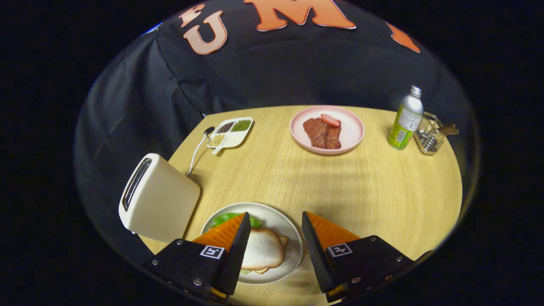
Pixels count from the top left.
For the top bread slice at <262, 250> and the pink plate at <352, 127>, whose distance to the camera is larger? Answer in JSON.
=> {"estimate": "pink plate"}
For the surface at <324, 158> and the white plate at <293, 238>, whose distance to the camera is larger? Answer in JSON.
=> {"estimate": "surface at <324, 158>"}
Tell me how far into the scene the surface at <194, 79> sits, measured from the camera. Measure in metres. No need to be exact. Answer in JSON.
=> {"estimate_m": 0.65}
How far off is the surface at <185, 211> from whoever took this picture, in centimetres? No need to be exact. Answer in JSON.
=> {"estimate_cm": 26}
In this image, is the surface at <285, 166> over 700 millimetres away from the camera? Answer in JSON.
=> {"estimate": false}
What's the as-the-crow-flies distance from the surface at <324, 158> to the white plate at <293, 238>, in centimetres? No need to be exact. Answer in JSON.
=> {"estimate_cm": 21}
